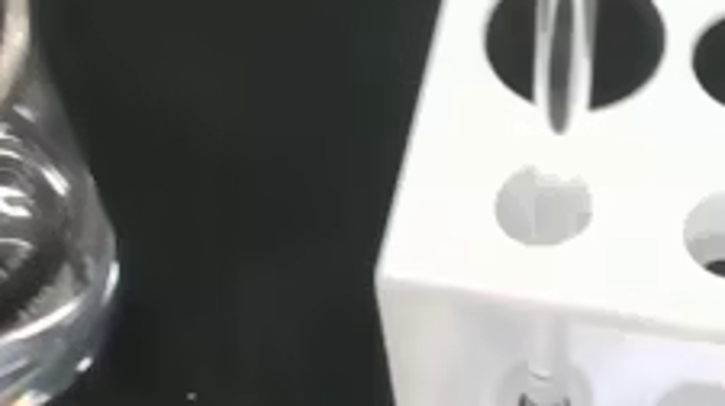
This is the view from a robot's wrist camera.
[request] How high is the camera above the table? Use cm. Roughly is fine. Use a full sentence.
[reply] The camera is 36 cm above the table.
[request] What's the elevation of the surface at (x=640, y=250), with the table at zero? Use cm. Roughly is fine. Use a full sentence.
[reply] The surface at (x=640, y=250) is 9 cm above the table.
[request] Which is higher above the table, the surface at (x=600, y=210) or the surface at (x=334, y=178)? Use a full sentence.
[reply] Of the surface at (x=600, y=210) and the surface at (x=334, y=178), the surface at (x=600, y=210) is higher.
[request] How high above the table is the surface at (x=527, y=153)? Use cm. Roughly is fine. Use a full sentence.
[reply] Measured up from the table, the surface at (x=527, y=153) is at 9 cm.
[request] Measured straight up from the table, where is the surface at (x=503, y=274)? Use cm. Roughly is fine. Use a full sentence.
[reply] The surface at (x=503, y=274) is 9 cm above the table.
